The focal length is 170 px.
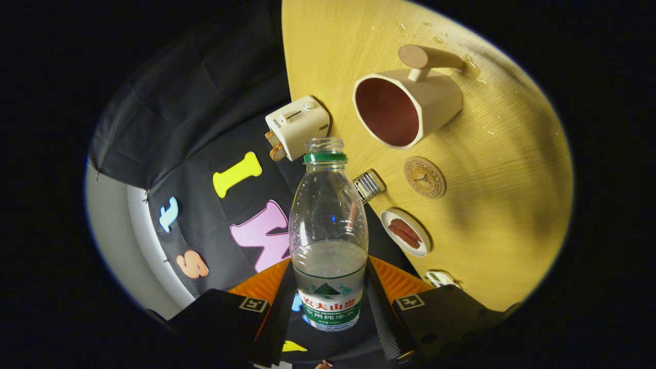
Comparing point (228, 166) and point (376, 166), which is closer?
point (376, 166)

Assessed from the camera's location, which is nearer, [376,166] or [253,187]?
[376,166]

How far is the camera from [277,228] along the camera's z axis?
0.672m

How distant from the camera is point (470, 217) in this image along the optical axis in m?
0.213

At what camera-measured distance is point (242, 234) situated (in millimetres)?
670

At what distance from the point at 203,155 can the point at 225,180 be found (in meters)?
0.324

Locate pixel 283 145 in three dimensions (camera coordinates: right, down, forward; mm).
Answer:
(-136, -145, 433)

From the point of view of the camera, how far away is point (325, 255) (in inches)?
3.96

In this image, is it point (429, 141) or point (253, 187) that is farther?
point (253, 187)

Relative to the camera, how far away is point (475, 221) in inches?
8.10

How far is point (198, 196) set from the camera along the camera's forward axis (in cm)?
73.0

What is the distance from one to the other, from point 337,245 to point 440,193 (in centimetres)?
25.4

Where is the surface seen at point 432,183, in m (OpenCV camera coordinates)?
(0.180, -0.017, 0.267)

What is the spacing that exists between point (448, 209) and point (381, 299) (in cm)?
27.4

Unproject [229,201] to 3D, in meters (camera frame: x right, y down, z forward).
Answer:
(-0.509, 0.058, 0.712)

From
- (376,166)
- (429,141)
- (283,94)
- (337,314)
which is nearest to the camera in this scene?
(337,314)

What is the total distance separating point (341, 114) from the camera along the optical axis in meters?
0.399

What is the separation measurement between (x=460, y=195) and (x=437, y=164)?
0.231 feet

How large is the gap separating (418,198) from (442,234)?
120mm

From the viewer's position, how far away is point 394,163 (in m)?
0.349

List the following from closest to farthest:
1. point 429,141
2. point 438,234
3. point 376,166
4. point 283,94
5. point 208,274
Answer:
point 429,141, point 438,234, point 376,166, point 208,274, point 283,94

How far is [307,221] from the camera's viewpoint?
0.343 feet

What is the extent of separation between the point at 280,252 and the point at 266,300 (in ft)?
2.136
